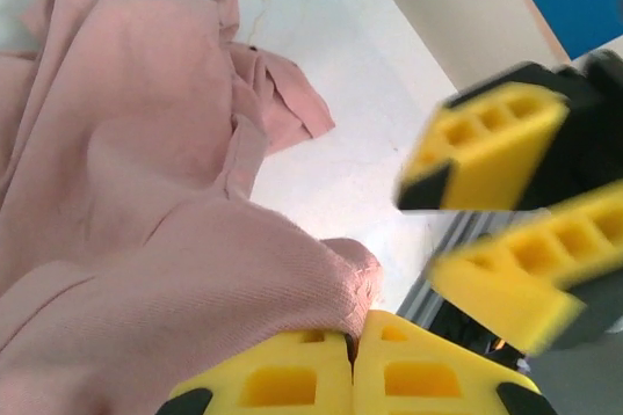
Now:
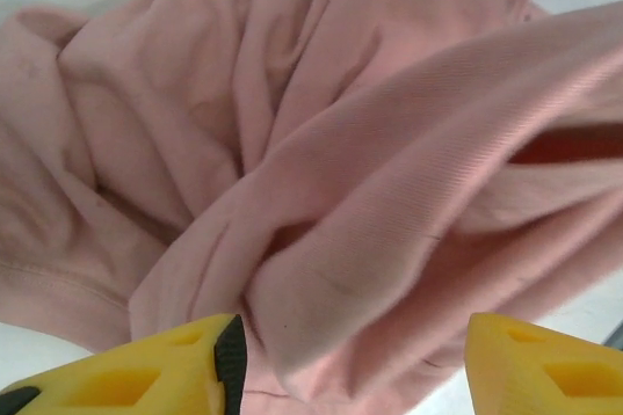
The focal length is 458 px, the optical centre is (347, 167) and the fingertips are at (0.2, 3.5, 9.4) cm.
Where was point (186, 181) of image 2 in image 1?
out of view
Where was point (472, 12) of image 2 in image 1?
[203, 86]
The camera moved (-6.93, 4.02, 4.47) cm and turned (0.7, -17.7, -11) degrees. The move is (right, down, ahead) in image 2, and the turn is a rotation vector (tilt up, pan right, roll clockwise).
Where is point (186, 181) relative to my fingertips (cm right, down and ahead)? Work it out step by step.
Match in image 1: out of view, so can't triangulate
Depth ≈ 20.8 cm
Right of the camera = (x − centre x) × depth / focal length = (186 − 347) × 20.8 / 458 = -7.3 cm
Down from the camera = (y − centre y) × depth / focal length = (181 − 167) × 20.8 / 458 = 0.6 cm
Offset = (right, down, depth) − fingertips = (-7.3, 0.6, 20.8) − (0.2, 3.5, 9.4) = (-7.5, -2.9, 11.4) cm
If I closed now, would that point be between the fingertips? no
